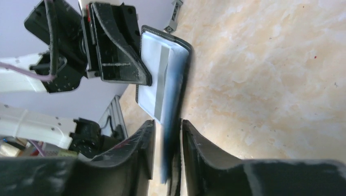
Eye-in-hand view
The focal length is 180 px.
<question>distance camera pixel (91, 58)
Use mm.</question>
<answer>235</answer>
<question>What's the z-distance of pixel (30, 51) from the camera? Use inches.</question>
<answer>23.6</answer>
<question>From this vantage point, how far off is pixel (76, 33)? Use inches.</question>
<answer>10.9</answer>
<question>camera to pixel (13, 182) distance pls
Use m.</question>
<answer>0.031</answer>
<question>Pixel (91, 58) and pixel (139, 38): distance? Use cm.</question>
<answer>7.0</answer>
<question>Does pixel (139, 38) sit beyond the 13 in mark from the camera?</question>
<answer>No.</answer>
